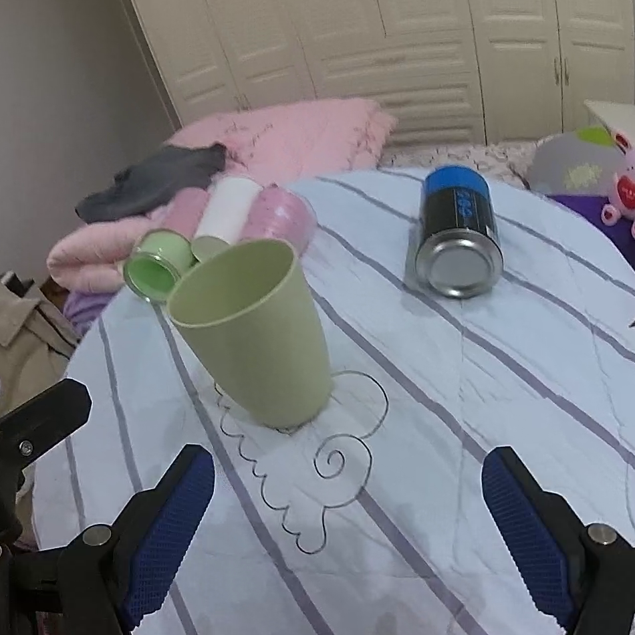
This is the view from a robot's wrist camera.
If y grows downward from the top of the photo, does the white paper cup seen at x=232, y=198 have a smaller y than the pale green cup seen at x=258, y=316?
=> yes
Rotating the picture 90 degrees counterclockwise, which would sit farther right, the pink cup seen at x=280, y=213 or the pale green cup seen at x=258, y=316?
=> the pale green cup
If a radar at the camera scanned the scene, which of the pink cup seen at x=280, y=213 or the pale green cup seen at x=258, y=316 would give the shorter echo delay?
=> the pale green cup
